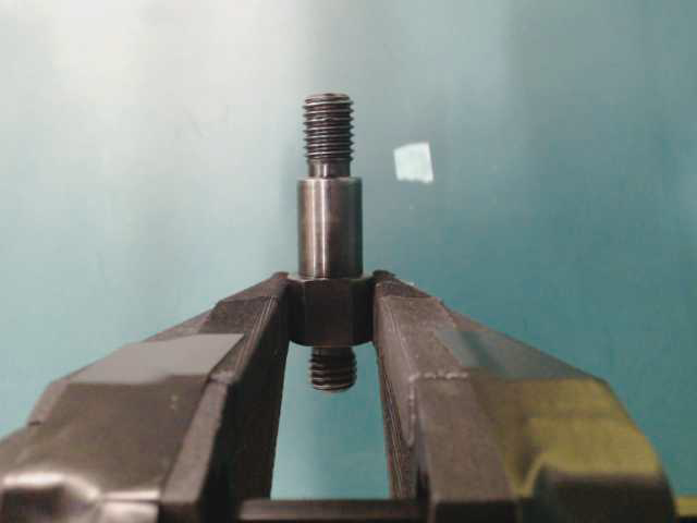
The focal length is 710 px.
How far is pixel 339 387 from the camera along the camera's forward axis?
6.15 inches

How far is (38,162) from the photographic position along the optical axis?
242 mm

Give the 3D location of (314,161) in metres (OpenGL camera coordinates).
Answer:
(-0.006, 0.023, -0.148)

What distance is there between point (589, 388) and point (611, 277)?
5.49 inches

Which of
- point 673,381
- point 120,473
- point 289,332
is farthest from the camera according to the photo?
point 673,381

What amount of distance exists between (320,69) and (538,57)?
0.072 meters

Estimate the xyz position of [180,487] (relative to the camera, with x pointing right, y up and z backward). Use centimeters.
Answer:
(-1.8, -2.4, -7.7)

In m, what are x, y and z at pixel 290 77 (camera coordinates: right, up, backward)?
(-0.018, 0.065, -0.239)

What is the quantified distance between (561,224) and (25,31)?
0.198m

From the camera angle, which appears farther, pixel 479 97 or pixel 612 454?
pixel 479 97

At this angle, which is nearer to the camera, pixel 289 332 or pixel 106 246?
pixel 289 332

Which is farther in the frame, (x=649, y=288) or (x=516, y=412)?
(x=649, y=288)

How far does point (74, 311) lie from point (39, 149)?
0.194 ft

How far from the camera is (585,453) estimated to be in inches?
3.06

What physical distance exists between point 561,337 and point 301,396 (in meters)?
0.081

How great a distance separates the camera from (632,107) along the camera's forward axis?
0.227 meters

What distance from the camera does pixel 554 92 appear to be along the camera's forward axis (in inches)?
9.06

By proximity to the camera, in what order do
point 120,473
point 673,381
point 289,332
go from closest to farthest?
point 120,473 < point 289,332 < point 673,381

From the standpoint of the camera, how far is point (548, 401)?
8.4cm

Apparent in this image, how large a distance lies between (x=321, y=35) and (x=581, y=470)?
0.196 m

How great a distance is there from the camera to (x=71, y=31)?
0.823ft

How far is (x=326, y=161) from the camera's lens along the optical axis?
0.483ft

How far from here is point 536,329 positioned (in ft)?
0.703
